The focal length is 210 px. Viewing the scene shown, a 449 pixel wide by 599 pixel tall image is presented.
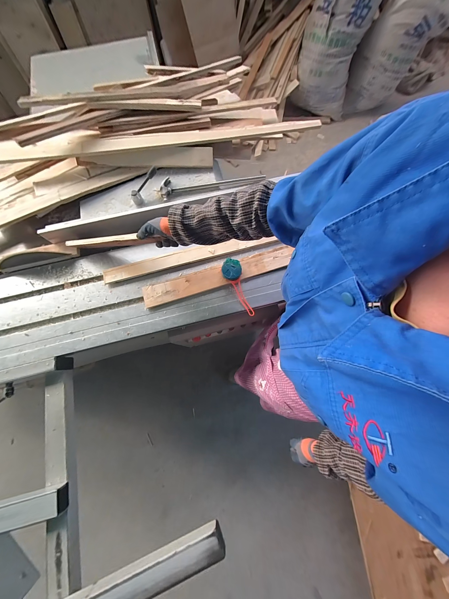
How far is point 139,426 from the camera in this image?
1.268 metres

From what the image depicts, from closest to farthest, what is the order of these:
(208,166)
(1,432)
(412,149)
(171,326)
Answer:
(412,149) → (171,326) → (208,166) → (1,432)

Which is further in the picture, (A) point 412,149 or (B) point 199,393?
(B) point 199,393

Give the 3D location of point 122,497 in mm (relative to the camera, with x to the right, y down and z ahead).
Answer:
(-578, 1125, 1171)

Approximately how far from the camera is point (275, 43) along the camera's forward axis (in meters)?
1.781

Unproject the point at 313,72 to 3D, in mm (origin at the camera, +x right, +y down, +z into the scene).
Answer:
(762, -1951, 1774)

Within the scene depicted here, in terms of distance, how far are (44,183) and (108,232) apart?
0.257 meters

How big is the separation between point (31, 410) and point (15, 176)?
1.445 meters

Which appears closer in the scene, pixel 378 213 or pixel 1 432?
pixel 378 213

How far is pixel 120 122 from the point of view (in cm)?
69.3

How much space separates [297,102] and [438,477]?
260.4cm

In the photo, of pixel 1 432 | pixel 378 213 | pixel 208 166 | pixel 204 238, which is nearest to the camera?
pixel 378 213

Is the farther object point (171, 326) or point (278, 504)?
point (278, 504)

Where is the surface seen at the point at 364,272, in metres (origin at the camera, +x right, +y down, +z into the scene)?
(0.108, -0.020, 0.159)

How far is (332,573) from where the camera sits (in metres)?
1.061

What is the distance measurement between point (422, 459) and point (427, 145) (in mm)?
265

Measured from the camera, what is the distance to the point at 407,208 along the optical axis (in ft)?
0.423

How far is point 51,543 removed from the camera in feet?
1.740

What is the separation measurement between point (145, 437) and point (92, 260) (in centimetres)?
112.0

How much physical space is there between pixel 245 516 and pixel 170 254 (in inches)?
59.87

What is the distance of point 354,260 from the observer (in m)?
0.160

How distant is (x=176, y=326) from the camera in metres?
0.636

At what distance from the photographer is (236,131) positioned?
714 millimetres
